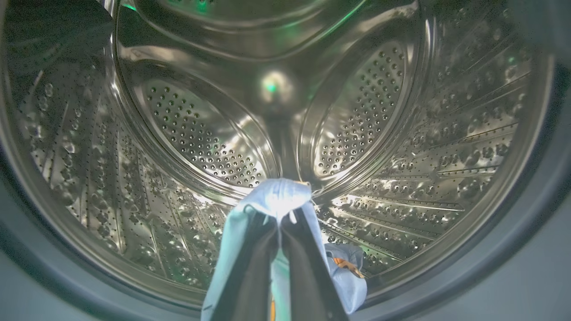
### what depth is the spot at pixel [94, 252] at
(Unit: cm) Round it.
15

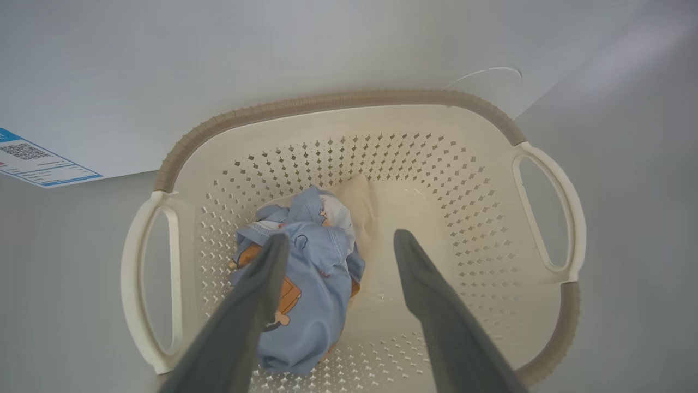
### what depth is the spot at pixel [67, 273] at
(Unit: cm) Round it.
30

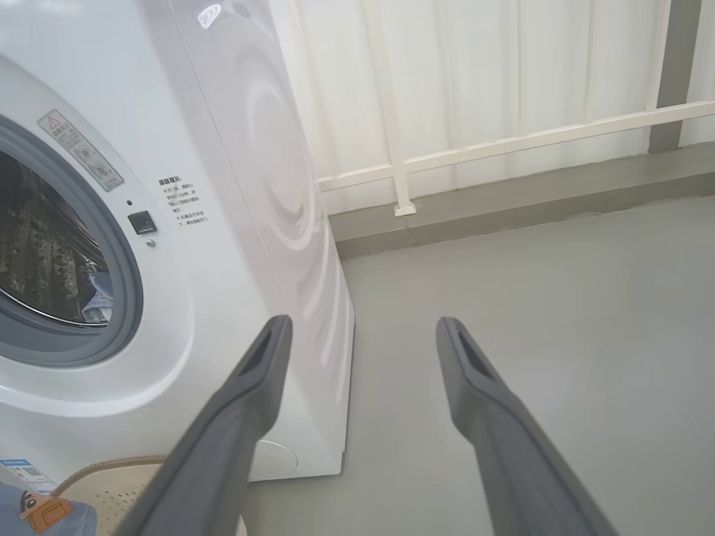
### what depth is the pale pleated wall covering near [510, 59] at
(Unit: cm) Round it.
113

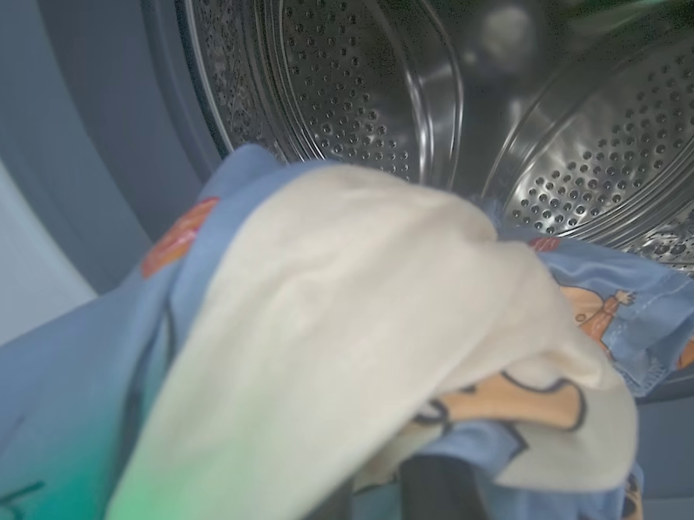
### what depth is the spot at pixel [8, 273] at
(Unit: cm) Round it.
12

